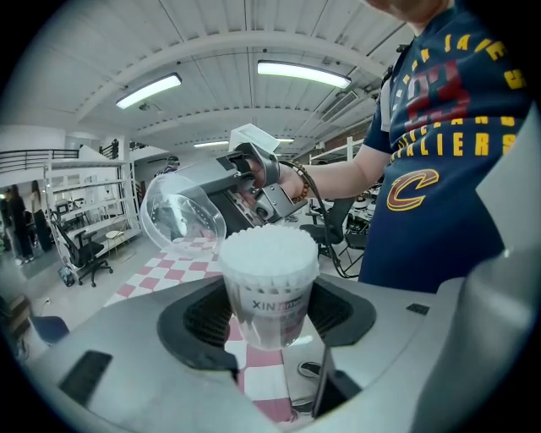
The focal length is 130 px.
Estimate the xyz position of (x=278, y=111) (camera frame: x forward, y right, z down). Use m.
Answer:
(2.721, 0.226, -2.606)

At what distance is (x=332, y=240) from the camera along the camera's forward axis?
1.58 m

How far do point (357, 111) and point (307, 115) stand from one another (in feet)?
4.31

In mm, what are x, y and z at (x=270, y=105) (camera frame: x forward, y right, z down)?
(2524, 12, -2613)

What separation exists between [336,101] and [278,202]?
3.29 meters

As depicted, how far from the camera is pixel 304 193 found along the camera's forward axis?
236 millimetres

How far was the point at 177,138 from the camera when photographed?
3.56 meters

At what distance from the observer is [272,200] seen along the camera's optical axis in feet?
0.54

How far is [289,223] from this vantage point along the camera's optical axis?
3703 millimetres

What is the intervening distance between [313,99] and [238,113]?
181.9cm

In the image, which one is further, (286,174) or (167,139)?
(167,139)

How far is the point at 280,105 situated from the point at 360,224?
10.698 ft

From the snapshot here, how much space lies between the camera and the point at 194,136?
3854mm

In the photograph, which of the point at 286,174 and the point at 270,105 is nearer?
the point at 286,174

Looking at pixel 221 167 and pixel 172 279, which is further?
pixel 172 279

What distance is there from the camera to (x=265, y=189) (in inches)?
6.44

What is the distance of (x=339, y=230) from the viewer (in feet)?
5.04
